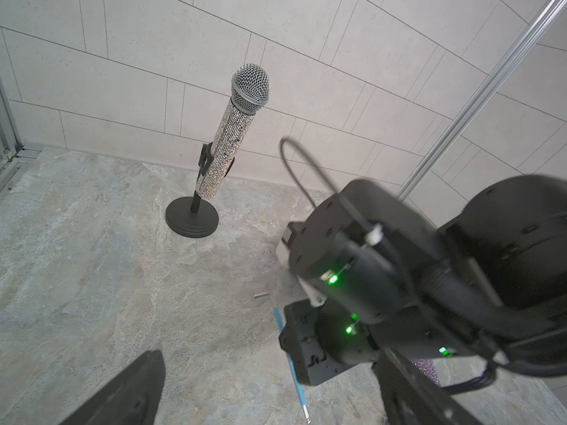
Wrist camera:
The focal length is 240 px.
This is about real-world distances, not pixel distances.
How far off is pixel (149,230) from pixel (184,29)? They're about 357 mm apart.
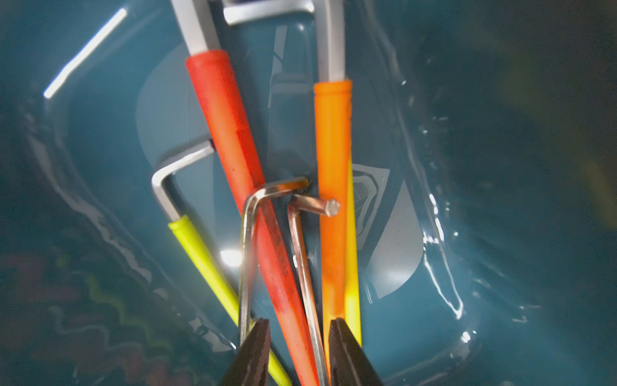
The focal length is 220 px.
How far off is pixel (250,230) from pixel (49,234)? They're about 78 mm apart.
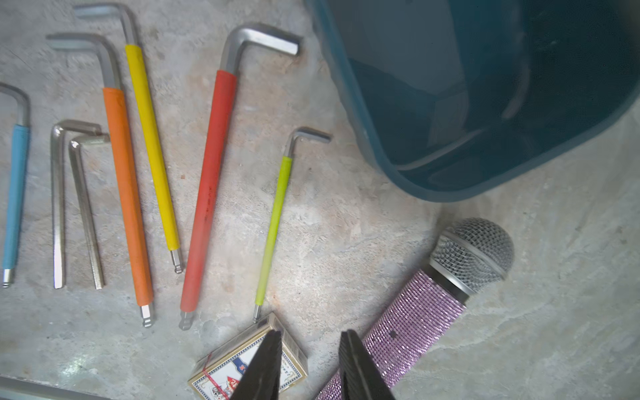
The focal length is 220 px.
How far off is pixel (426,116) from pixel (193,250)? They're about 209 mm apart.
